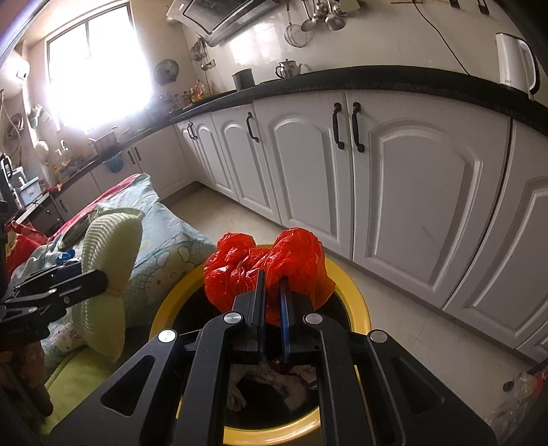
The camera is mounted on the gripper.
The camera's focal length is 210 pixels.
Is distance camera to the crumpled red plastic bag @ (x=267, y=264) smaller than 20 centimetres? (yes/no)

Yes

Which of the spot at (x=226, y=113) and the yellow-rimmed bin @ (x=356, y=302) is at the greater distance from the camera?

spot at (x=226, y=113)

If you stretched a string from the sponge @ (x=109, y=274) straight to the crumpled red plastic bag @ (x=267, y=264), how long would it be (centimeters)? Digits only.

12.4

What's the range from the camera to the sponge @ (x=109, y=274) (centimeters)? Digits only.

12.3

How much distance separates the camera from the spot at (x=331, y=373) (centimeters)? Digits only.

5.1

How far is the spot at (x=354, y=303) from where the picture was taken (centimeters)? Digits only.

20.9

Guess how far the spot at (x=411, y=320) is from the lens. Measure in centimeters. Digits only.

54.8

